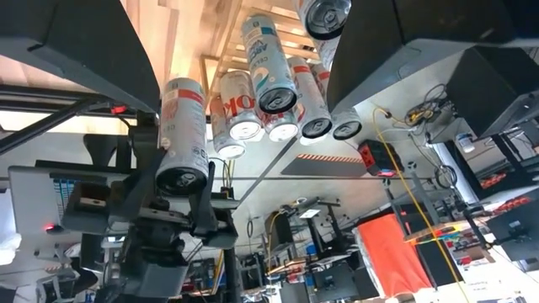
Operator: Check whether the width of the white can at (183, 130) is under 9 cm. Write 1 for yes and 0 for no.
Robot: 1
